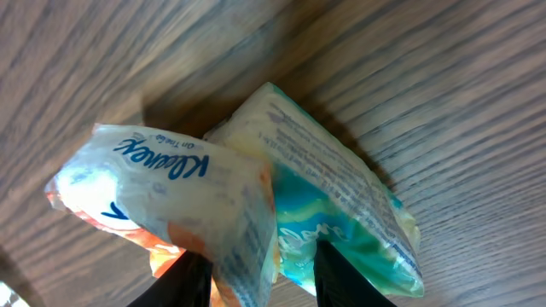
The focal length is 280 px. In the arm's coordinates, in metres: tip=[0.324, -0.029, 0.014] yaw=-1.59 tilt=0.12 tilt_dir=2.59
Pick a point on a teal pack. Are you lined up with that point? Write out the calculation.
Teal pack: at (341, 223)
Going straight down, the gripper lands at: (269, 254)
Error right in the picture ≈ 0.022 m
Error up in the picture ≈ 0.016 m
Picture right, in the arm's axes = (cos(yaw), sin(yaw)) = (cos(-1.59), sin(-1.59)) = (-0.019, -1.000)
Picture up, in the arm's axes = (-sin(yaw), cos(yaw)) = (1.000, -0.019)
Move = error right * picture right + error up * picture up = 0.022 * (-0.019, -1.000) + 0.016 * (1.000, -0.019) = (0.016, -0.022) m
Target = tip + move = (0.324, -0.029) + (0.016, -0.022) = (0.340, -0.051) m
Distance to move = sqrt(0.016^2 + (-0.022)^2) = 0.027 m
Lined up (within 0.02 m)? 0.027 >= 0.02, so no
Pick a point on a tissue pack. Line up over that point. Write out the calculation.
Tissue pack: at (163, 196)
Going straight down, the gripper lands at: (269, 254)
Error right in the picture ≈ -0.029 m
Error up in the picture ≈ 0.029 m
Picture right, in the arm's axes = (cos(yaw), sin(yaw)) = (cos(-1.59), sin(-1.59)) = (-0.019, -1.000)
Picture up, in the arm's axes = (-sin(yaw), cos(yaw)) = (1.000, -0.019)
Move = error right * picture right + error up * picture up = -0.029 * (-0.019, -1.000) + 0.029 * (1.000, -0.019) = (0.030, 0.028) m
Target = tip + move = (0.324, -0.029) + (0.030, 0.028) = (0.354, -0.001) m
Distance to move = sqrt(0.030^2 + 0.028^2) = 0.041 m
Lined up to begin with (within 0.02 m)? 0.041 >= 0.02, so no
